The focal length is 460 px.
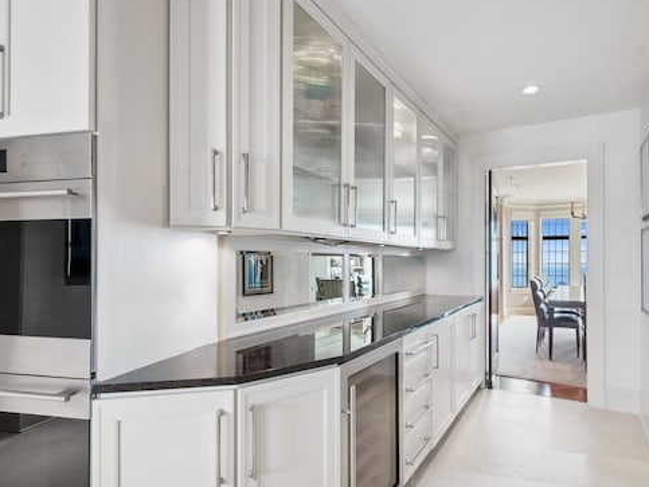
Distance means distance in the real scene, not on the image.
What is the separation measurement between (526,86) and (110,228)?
2945mm

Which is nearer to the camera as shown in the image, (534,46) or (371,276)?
(534,46)

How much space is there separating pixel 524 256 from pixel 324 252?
9019mm

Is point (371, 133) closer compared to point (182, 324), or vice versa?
point (182, 324)

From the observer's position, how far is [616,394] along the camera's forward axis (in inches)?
147

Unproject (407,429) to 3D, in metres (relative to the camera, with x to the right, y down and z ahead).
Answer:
(0.42, 0.94, 2.34)

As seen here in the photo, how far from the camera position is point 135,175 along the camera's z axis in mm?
1520

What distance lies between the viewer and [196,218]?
1.63 metres

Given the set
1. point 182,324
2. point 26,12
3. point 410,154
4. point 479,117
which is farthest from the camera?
point 479,117

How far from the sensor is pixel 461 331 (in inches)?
137

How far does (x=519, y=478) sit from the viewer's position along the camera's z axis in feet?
8.43

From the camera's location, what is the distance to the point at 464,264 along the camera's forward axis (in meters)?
4.43

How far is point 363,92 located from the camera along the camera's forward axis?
2.53 m

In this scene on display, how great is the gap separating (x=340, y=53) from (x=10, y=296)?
171cm

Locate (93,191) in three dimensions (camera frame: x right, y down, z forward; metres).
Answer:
(-0.68, -0.15, 1.38)

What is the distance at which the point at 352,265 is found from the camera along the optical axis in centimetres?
304

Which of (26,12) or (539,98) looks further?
(539,98)

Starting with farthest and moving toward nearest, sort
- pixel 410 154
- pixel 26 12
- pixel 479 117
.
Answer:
pixel 479 117 → pixel 410 154 → pixel 26 12

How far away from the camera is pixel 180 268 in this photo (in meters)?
1.72

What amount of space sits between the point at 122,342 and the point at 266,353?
506mm

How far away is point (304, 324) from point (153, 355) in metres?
0.97

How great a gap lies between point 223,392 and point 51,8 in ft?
4.11

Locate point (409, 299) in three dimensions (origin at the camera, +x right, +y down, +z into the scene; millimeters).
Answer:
(737, 482, 3984)
